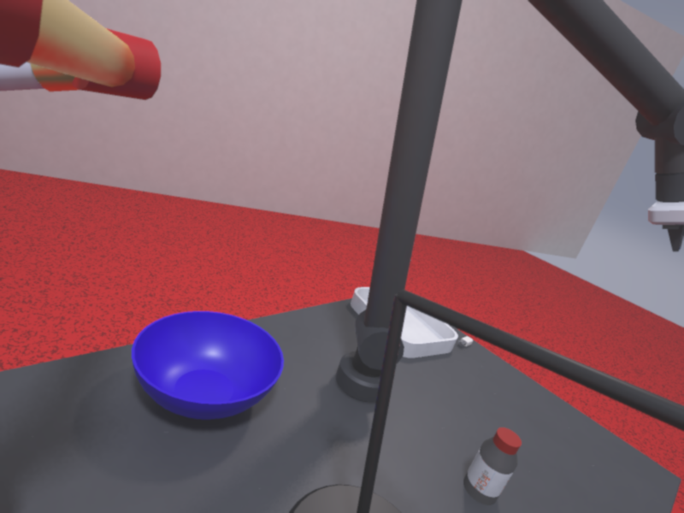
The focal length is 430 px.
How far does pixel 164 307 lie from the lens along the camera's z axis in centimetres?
197.0

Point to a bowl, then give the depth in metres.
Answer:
(206, 363), 0.614 metres

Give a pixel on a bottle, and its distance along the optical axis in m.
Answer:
[492,467], 0.514 m

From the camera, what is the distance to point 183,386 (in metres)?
0.565

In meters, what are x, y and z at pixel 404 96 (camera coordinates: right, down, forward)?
(0.074, -0.189, 0.505)

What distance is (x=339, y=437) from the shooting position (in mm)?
566

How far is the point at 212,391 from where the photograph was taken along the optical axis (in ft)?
1.878

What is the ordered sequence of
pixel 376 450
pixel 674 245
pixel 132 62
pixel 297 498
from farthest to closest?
pixel 674 245
pixel 297 498
pixel 132 62
pixel 376 450

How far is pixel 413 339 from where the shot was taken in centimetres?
84.9

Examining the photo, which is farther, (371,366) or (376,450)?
(371,366)

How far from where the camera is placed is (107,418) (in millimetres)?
493

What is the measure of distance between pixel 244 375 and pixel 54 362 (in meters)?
0.239

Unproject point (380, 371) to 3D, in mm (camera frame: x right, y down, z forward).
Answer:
(58, 174, 647)

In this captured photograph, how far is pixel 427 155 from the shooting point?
52.3 centimetres

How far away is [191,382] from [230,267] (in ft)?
6.537

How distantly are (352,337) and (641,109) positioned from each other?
56.1cm

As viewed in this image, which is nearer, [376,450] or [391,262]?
[376,450]

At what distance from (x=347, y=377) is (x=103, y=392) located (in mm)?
323

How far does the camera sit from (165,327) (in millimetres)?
590
